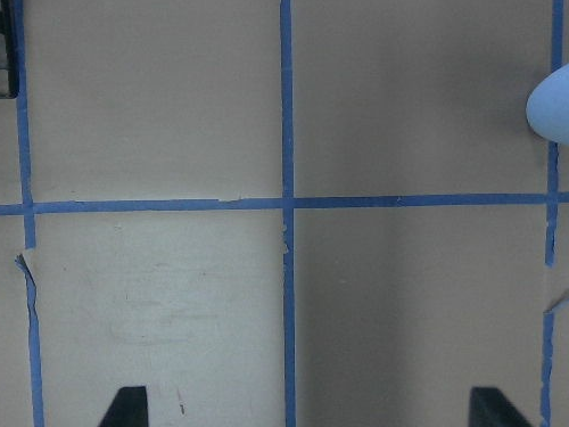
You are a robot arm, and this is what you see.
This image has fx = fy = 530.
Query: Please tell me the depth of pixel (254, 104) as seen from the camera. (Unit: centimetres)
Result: approx. 47.6 centimetres
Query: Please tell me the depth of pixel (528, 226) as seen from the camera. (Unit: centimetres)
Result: approx. 49.2 centimetres
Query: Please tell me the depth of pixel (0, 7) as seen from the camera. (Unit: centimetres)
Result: approx. 45.4 centimetres
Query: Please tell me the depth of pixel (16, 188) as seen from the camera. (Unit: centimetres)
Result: approx. 48.0 centimetres
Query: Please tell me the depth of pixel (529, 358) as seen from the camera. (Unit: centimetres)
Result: approx. 50.4 centimetres
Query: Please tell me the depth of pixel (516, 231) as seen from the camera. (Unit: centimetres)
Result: approx. 49.2 centimetres
